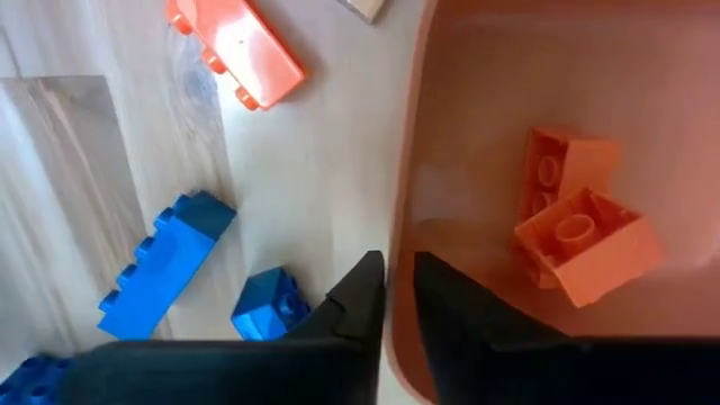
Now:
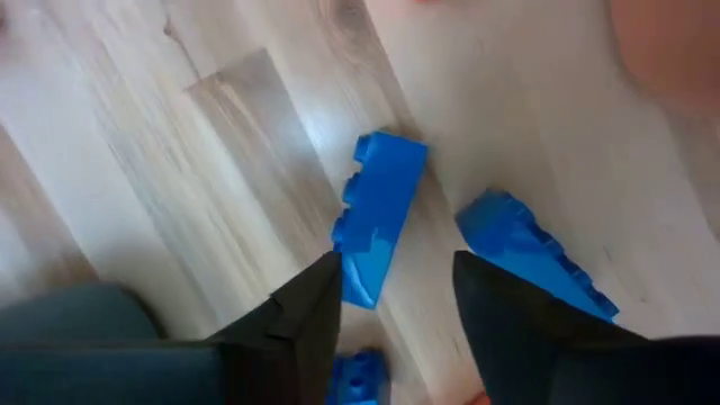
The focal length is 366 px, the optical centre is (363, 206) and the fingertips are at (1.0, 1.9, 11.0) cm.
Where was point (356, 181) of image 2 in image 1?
[145, 243]
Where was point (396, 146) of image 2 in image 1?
[195, 225]
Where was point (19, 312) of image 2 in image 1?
out of view
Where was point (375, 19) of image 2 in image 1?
[222, 100]
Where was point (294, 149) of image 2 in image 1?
[112, 174]
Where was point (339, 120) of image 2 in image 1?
[164, 170]
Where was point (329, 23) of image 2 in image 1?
[177, 85]
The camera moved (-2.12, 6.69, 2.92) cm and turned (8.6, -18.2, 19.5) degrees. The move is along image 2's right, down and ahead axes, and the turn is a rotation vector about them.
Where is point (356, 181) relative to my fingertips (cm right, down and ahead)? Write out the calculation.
Same point in image 1: (145, 243)
Lens distortion: small
With the camera's turn undone = (145, 243) rotated by (-8.6, 18.2, -19.5) degrees = (305, 339)
Parallax in y = 339 - 181 = 158 px
Pixels from centre = 339 - 206 = 133 px
Depth = (focal length * move down - pixels from centre * move ahead) / parallax = (366 * 6.69 - 133 * 2.92) / 158 = (2448.54 - 388.36) / 158 = 2060.18 / 158 = 13.0 cm
Right of the camera = (x - centre x) * depth / focal length = (356 - 363) * 13.0 / 366 = -0.2 cm
Down from the camera = (y - centre y) * depth / focal length = (181 - 206) * 13.0 / 366 = -0.9 cm
From the fingertips = (right, down, depth) - fingertips = (-0.2, -0.9, 13.0) - (1.0, 1.9, 11.0) = (-1.2, -2.8, 2.0) cm
If I closed now, would that point be between the fingertips? no
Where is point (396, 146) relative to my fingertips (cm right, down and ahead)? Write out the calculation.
Same point in image 1: (195, 225)
Lens distortion: small
With the camera's turn undone = (195, 225) rotated by (-8.6, 18.2, -19.5) degrees = (341, 310)
Parallax in y = 310 - 146 = 164 px
Pixels from centre = 310 - 206 = 104 px
Depth = (focal length * move down - pixels from centre * move ahead) / parallax = (366 * 6.69 - 104 * 2.92) / 164 = (2448.54 - 303.68) / 164 = 2144.86 / 164 = 13.1 cm
Right of the camera = (x - centre x) * depth / focal length = (396 - 363) * 13.1 / 366 = 1.2 cm
Down from the camera = (y - centre y) * depth / focal length = (146 - 206) * 13.1 / 366 = -2.1 cm
From the fingertips = (right, down, depth) - fingertips = (1.2, -2.1, 13.1) - (1.0, 1.9, 11.0) = (0.2, -4.0, 2.1) cm
If I closed now, would that point be between the fingertips? no
